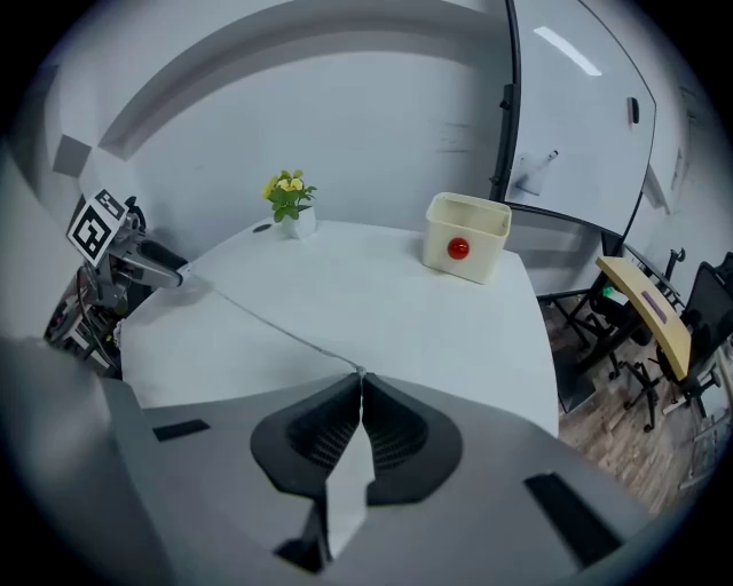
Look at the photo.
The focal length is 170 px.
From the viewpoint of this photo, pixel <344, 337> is 19.9 cm away.
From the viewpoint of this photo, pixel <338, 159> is 56.4 cm away.
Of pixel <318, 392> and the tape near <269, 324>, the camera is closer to pixel <318, 392>.
